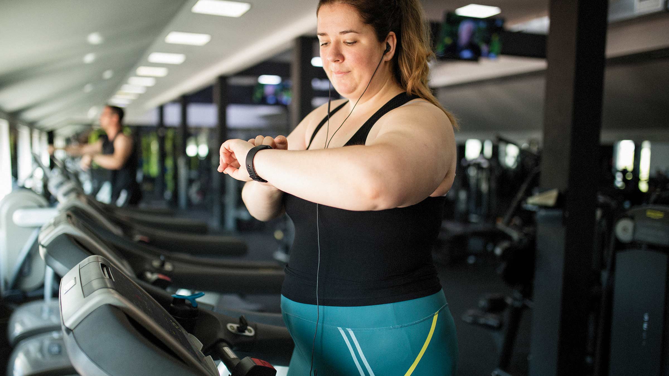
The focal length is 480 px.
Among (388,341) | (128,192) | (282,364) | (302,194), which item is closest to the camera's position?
(302,194)

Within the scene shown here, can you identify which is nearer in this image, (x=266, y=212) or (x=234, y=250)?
(x=266, y=212)

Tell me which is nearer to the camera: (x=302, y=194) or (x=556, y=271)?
(x=302, y=194)

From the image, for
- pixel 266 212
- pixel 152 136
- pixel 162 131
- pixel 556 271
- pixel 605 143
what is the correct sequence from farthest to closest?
pixel 152 136, pixel 162 131, pixel 605 143, pixel 556 271, pixel 266 212

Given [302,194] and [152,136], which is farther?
[152,136]

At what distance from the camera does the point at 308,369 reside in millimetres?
1006

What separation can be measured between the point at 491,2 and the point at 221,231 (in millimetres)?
5091

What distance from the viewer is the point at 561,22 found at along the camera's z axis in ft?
7.89

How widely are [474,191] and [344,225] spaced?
26.2 feet

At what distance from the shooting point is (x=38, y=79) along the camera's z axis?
4980 mm

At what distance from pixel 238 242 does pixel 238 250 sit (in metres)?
0.08

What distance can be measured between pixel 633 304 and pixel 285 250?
159 inches

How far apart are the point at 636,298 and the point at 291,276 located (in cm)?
204

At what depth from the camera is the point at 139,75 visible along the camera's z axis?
7.83 metres

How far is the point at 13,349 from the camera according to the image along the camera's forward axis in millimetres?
2793

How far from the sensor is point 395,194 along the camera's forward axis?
69 cm

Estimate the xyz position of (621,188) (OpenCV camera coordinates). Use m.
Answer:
(4.01, 0.00, 6.71)

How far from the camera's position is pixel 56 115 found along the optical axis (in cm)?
1069

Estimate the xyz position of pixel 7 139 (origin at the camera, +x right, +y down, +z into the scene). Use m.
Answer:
(-3.38, -0.51, 4.99)

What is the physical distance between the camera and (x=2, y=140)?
16.3ft

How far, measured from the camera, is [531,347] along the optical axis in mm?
2598

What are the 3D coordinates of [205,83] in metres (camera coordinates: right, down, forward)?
(-2.32, -1.89, 8.66)

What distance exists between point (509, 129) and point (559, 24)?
31.2 feet
